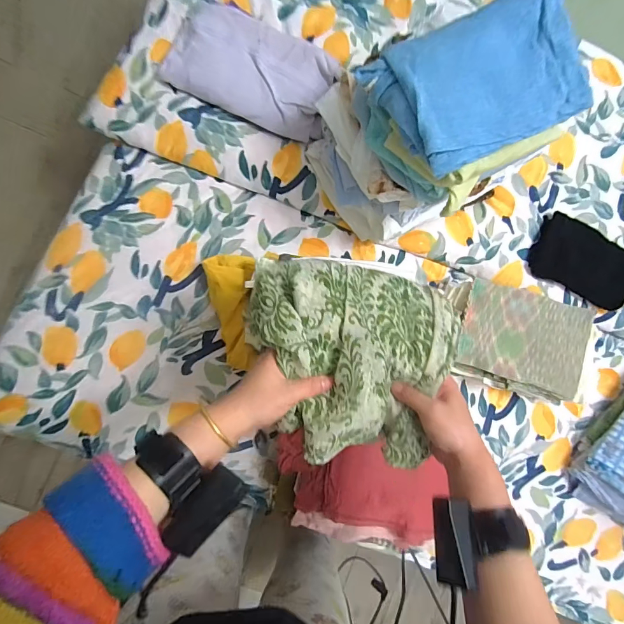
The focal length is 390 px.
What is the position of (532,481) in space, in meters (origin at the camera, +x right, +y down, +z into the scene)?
(0.407, 0.311, 0.706)

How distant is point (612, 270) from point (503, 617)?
0.611 metres

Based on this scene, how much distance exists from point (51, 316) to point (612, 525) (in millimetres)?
1064

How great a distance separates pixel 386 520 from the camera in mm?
590

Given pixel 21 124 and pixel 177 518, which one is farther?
pixel 21 124

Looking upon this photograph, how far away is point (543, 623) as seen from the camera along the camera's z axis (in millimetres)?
312

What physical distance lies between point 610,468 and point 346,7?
93.3 cm

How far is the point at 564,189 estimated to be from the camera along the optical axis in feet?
2.283

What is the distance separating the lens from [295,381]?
0.400m

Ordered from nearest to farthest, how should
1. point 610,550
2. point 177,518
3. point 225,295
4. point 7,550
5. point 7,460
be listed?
point 7,550, point 177,518, point 225,295, point 610,550, point 7,460

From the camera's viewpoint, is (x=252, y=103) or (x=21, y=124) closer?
(x=252, y=103)

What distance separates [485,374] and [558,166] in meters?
0.410

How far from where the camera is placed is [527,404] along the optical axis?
2.352 ft

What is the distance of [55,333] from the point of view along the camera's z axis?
65.4 centimetres

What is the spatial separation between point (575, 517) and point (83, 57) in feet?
5.542

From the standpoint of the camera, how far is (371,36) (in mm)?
682

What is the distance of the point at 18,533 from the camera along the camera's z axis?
0.917 ft

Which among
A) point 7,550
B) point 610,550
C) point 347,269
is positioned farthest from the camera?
point 610,550

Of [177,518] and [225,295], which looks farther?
[225,295]

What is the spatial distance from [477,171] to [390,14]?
0.445 m

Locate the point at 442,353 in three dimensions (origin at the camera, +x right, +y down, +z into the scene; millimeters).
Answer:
(141, 45, 414)

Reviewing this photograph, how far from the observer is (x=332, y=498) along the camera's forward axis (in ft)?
1.922

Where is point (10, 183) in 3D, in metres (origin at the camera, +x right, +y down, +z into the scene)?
(-0.891, -0.383, 1.195)
